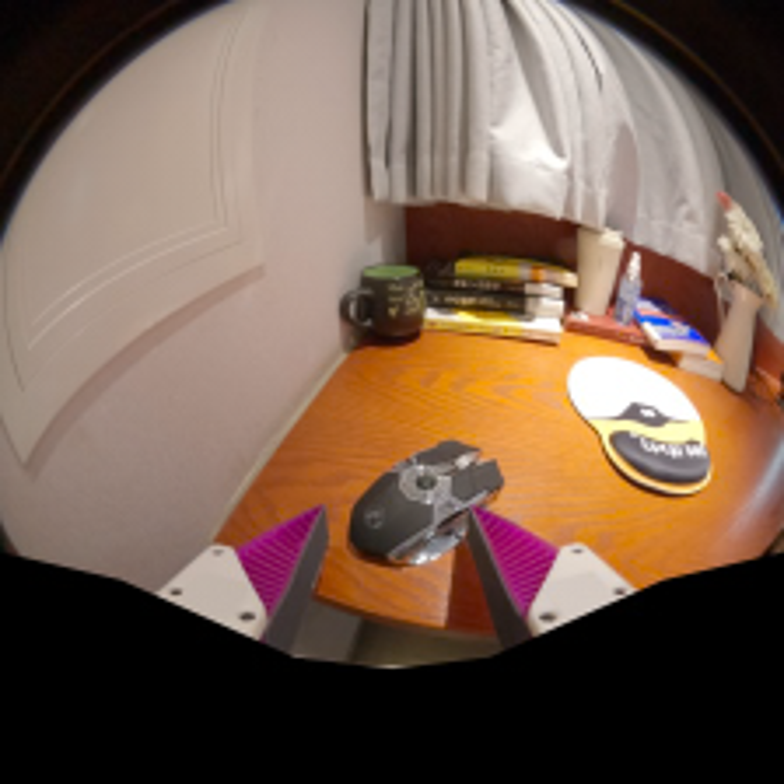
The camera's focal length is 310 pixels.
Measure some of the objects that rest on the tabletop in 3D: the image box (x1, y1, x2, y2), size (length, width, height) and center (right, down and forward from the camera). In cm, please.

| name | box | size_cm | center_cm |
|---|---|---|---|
| black computer mouse | [350, 441, 504, 564] | [11.5, 6.2, 3.4] | [2.5, 8.0, 20.6] |

